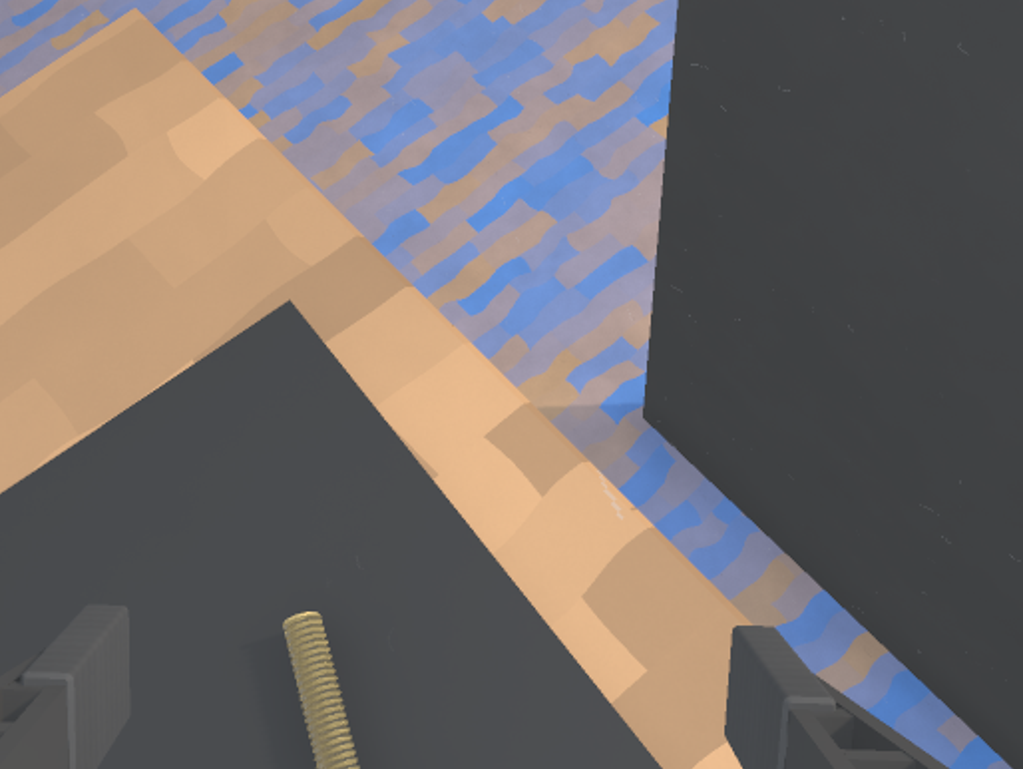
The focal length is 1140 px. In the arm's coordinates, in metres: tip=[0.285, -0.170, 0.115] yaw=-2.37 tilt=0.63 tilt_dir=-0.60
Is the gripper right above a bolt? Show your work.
Bolt: pixel (337, 764)
Spot straight below the gripper: (482, 765)
Gap right in the image ≈ -0.025 m
Gap up in the image ≈ -0.002 m
Image right, in the arm's axes = (cos(yaw), sin(yaw)) = (cos(-2.37), sin(-2.37)) = (-0.717, -0.697)
Image up, in the arm's axes = (-sin(yaw), cos(yaw)) = (0.697, -0.717)
Move = gap right × image right + gap up × image up = -0.025 × (-0.717, -0.697) + (-0.002) × (0.697, -0.717) = (0.017, 0.019) m
New position = tip + move = (0.285, -0.170) + (0.017, 0.019) = (0.302, -0.151) m
Distance to move = √(0.017² + 0.019²) = 0.025 m
Lined up (within 0.02 m)? 0.025 ≥ 0.02, so no
